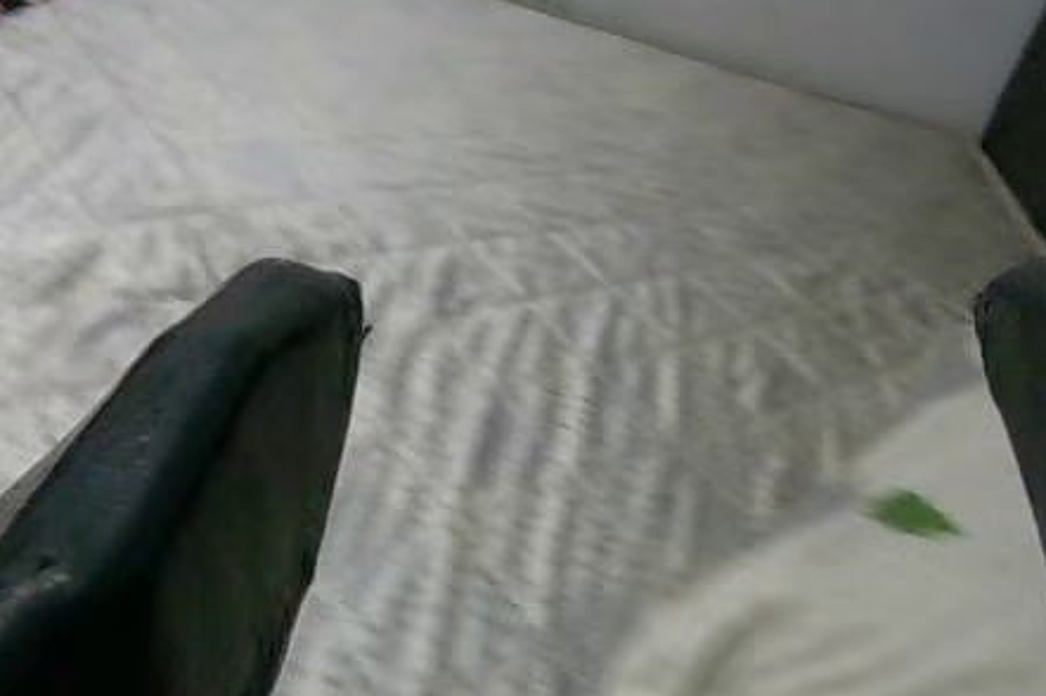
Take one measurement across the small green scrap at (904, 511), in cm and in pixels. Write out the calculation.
Actual size ≈ 4.4 cm
Opposite edges: (874, 501), (959, 529)
Size in pixels = √((959 - 874)² + (529 - 501)²) = 89 px
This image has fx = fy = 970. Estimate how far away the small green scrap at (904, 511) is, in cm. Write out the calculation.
Distance from the camera = focal length × actual size / size in pixels = 970 × 4.4 / 89 = 48.0 cm
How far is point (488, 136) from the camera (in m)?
1.064
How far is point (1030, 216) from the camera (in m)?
1.275
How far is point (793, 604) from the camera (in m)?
0.450
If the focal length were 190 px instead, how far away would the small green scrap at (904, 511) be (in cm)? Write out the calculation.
Distance from the camera = focal length × actual size / size in pixels = 190 × 4.4 / 89 = 9.4 cm
